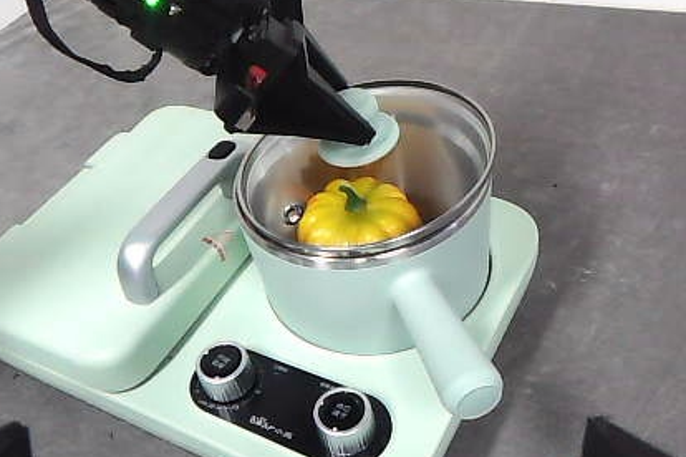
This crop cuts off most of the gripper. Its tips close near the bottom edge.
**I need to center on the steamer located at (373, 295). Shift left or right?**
right

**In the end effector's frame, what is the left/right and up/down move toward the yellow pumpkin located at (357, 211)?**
right by 3.3 centimeters, down by 6.8 centimeters

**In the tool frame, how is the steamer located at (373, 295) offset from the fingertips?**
right by 3.9 centimeters, down by 9.6 centimeters, forward by 28.3 centimeters

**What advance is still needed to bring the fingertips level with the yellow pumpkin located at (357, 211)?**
35.4 centimeters

